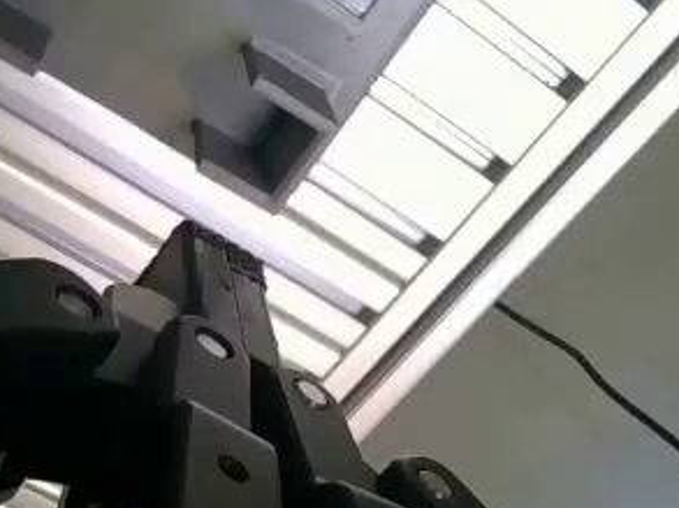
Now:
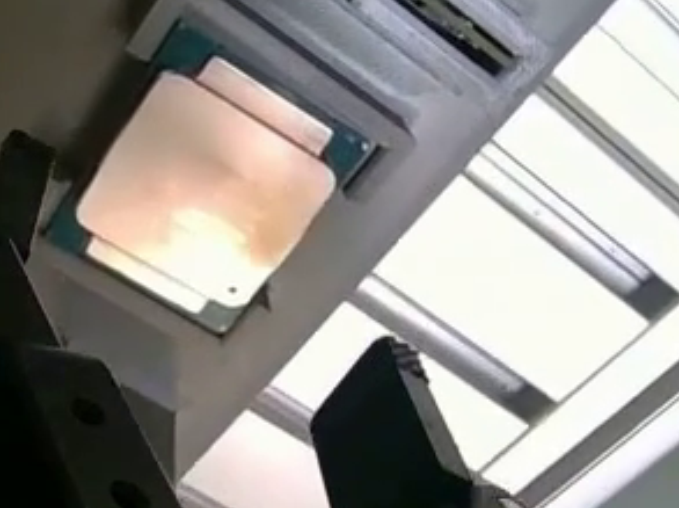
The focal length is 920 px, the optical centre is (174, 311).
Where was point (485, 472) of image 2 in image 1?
[537, 143]
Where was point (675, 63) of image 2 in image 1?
out of view
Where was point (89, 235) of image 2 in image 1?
out of view
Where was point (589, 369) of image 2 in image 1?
[607, 54]
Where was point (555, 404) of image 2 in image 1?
[584, 85]
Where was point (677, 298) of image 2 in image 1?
out of view
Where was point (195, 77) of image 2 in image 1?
out of view
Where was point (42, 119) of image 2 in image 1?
out of view
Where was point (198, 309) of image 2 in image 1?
out of view
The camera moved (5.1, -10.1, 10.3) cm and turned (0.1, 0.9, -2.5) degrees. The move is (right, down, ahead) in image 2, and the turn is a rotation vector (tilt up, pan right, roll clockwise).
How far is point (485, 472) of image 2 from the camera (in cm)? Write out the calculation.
In image 1: (537, 143)
Lens distortion: small
Corrected for the turn = (537, 143) rotated by (-0.1, -0.9, 2.5) degrees = (527, 161)
Shift in y = 161 - 472 = -311 px
Pixels from centre = 161 - 311 = -150 px
Depth = (focal length × move down - pixels from centre × move ahead) / shift = (920 × (-10.1) - (-150) × 10.3) / (-311) = (-9292 - (-1545)) / (-311) = -7747 / (-311) = 24.9 cm
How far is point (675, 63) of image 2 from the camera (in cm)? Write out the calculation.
In image 1: out of view, so can't triangulate
Depth ≈ 19.1 cm
